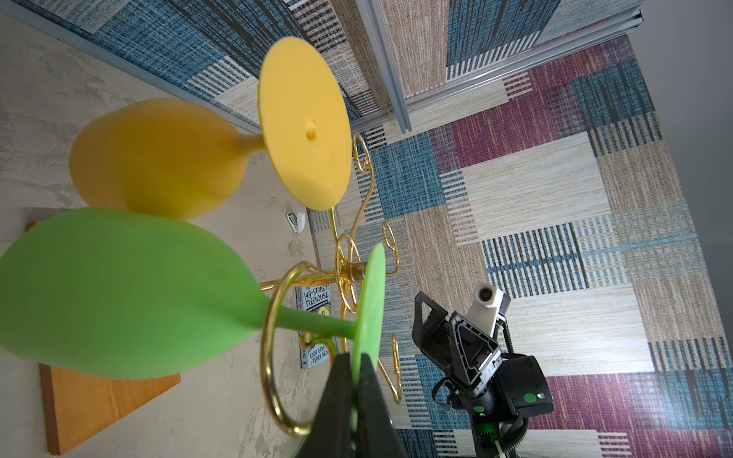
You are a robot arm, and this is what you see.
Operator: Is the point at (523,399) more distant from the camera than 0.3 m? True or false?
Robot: True
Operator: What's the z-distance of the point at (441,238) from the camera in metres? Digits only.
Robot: 0.764
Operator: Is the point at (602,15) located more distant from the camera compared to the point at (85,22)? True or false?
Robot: True
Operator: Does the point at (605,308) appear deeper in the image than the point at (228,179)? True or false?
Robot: True
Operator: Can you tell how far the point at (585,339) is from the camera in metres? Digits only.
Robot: 0.649
